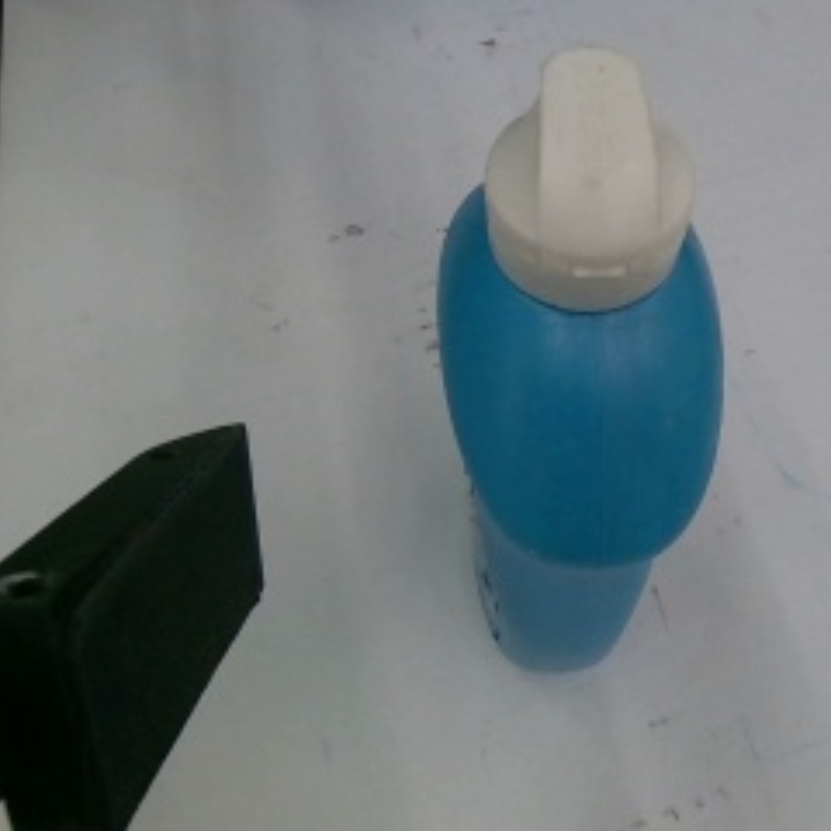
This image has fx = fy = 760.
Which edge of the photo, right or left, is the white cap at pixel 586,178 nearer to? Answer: right
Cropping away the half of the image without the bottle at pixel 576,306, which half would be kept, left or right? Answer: right
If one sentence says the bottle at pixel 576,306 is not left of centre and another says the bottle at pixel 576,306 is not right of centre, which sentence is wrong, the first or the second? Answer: the second
